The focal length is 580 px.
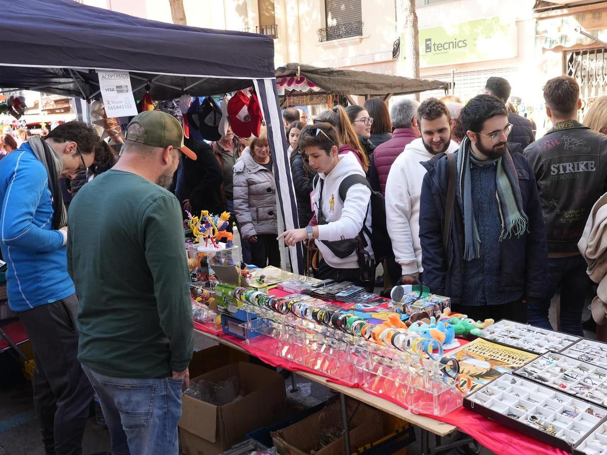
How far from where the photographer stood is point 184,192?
5.63m

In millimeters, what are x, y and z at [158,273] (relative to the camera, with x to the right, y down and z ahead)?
(-473, 153, 1948)

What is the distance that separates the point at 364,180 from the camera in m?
3.38

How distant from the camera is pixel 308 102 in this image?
32.9ft

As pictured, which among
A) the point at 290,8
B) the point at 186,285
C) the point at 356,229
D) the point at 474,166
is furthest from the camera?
the point at 290,8

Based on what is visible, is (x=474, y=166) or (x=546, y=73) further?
(x=546, y=73)

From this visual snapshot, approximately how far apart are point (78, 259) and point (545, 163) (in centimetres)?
252

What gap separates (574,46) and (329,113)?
28.2 feet

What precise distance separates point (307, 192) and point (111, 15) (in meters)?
1.97

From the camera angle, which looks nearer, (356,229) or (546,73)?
(356,229)

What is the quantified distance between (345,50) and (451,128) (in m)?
13.3

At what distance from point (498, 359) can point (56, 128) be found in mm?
2477

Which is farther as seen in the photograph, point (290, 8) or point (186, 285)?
point (290, 8)

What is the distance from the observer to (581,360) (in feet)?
6.71

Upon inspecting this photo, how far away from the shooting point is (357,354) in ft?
7.40

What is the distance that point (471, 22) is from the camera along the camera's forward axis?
507 inches

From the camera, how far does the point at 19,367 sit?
457 cm

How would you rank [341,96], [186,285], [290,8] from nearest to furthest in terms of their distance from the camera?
[186,285] → [341,96] → [290,8]

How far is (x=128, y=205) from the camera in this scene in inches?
76.9

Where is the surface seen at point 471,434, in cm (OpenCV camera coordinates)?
(52, 65, 176)

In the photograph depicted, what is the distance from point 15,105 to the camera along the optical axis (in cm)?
642

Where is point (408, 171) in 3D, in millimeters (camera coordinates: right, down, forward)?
(599, -317, 3308)

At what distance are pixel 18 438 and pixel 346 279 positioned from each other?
2273 millimetres
